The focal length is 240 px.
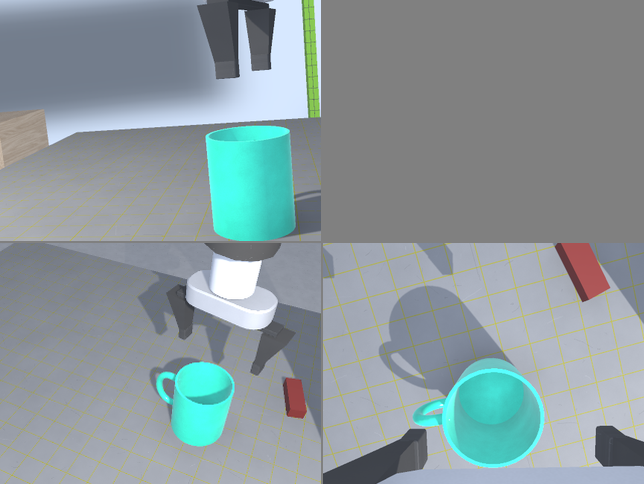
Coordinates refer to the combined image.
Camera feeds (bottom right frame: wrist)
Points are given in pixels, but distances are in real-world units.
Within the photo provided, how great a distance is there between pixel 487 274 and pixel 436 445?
0.711ft

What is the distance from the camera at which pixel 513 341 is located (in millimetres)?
293

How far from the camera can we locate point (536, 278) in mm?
285

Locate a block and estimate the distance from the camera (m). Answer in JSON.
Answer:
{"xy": [582, 269], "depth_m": 0.264}

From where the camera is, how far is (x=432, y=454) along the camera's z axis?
0.311m

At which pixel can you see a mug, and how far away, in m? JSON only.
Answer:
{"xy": [488, 414], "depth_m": 0.300}

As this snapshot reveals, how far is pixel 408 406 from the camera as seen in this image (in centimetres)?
30.4

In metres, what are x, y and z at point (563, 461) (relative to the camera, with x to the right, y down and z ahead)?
(0.102, 0.125, 0.309)

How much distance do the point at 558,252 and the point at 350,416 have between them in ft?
1.038

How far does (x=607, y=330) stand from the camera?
290 millimetres

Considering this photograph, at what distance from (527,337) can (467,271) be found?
0.344ft

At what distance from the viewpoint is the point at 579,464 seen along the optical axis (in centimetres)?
30.9

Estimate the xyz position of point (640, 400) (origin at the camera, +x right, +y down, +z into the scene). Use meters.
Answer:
(0.197, 0.046, 0.299)

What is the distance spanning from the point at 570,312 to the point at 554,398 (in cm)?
10.6

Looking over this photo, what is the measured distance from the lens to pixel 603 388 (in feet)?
0.978

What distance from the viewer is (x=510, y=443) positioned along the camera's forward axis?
9.33 inches
